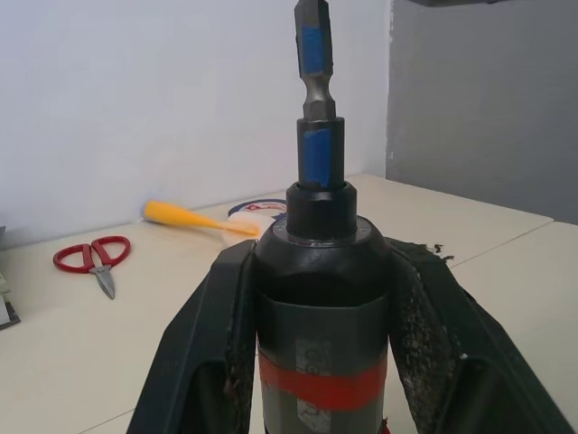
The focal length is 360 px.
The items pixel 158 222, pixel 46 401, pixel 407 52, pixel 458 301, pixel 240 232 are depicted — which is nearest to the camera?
pixel 458 301

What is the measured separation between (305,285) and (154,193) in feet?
1.850

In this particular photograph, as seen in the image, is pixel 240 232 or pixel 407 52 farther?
pixel 407 52

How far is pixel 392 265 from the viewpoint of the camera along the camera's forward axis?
0.271ft

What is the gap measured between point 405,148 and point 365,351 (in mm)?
772

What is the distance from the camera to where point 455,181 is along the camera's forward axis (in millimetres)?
704

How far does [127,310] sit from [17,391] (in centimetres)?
10.4

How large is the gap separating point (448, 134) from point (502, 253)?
364 mm

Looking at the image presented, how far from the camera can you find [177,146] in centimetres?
58.8

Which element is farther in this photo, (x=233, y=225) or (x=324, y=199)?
(x=233, y=225)

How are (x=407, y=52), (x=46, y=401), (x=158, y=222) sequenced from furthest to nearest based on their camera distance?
(x=407, y=52), (x=158, y=222), (x=46, y=401)

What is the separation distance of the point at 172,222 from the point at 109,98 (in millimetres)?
205

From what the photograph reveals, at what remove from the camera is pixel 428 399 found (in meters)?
0.066

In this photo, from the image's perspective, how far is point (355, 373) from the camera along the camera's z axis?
0.081 metres

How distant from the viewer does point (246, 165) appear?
66.2 centimetres

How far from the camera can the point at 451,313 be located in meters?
0.063

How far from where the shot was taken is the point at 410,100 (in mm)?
754

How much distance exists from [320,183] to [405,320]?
0.034 meters

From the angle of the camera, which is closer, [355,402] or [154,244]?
[355,402]

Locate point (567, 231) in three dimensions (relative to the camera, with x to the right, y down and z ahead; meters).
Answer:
(0.361, 0.016, 0.455)

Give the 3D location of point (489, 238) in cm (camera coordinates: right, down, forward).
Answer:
(25.6, 2.5, 45.0)

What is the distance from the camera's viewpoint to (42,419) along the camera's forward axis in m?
0.223

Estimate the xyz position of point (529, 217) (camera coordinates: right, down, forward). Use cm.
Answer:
(34.9, -0.2, 51.1)
